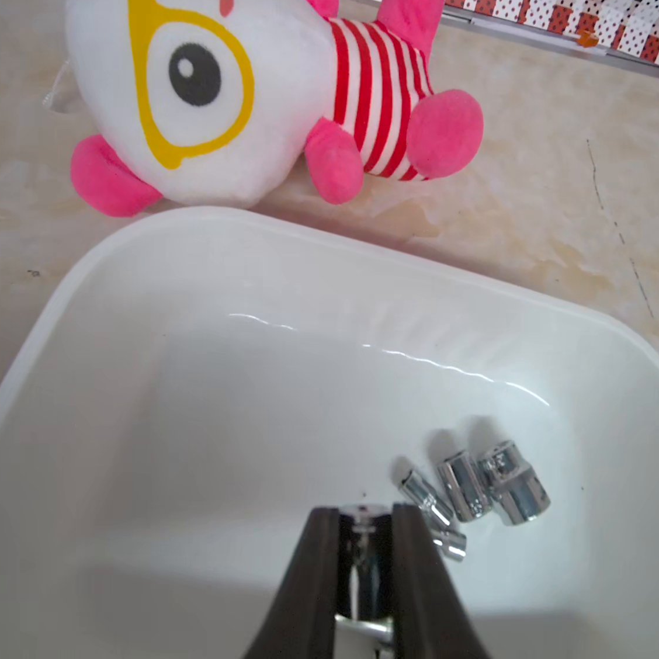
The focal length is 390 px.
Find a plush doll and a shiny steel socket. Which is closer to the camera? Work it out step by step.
Plush doll: at (256, 79), depth ~ 17.2 cm
Shiny steel socket: at (362, 559), depth ~ 7.9 cm
Depths: 7.9 < 17.2
Closer: shiny steel socket
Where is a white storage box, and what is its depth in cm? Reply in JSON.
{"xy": [221, 218], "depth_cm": 15.0}
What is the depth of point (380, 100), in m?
0.204
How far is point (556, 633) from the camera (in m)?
0.176
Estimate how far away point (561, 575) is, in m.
0.186
